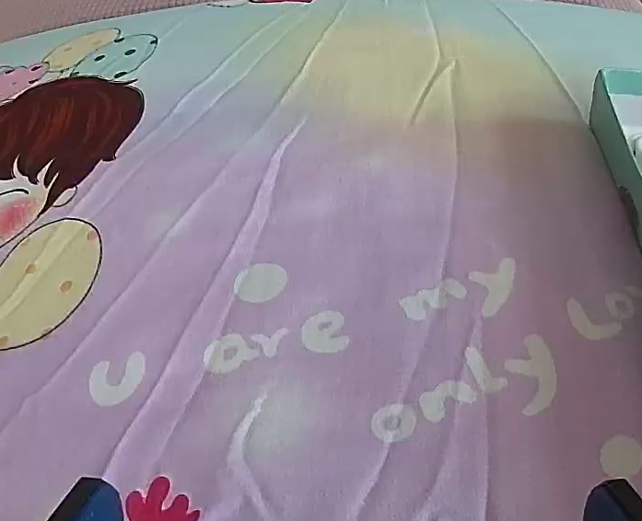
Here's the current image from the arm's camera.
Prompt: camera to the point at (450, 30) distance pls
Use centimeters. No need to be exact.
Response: approximately 31 cm

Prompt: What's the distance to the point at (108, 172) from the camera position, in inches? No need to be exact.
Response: approximately 10 in

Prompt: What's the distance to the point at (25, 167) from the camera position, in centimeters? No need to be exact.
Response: approximately 27 cm

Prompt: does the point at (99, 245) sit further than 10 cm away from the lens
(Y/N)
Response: Y

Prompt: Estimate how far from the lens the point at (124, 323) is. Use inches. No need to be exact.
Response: approximately 8 in

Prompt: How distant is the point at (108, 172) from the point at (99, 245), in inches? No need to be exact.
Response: approximately 2 in

